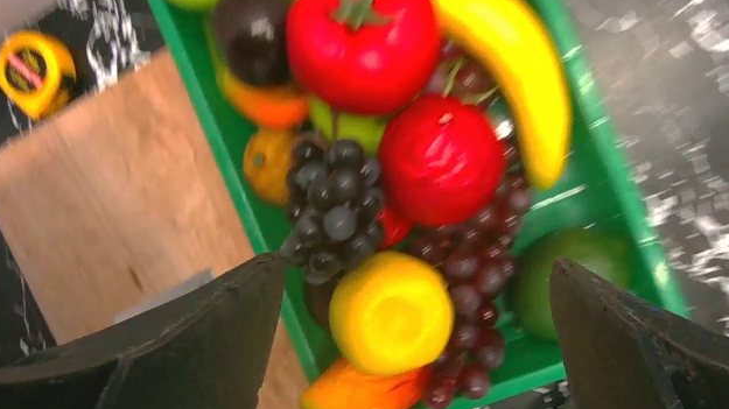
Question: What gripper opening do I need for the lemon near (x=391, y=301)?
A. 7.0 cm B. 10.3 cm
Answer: A

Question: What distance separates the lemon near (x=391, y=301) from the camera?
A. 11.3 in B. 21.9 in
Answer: A

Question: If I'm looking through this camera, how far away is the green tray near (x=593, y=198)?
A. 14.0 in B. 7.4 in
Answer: A

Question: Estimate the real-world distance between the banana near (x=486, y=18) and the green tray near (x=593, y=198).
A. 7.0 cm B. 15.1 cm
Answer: B

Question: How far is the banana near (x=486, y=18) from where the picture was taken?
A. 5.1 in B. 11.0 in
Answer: B

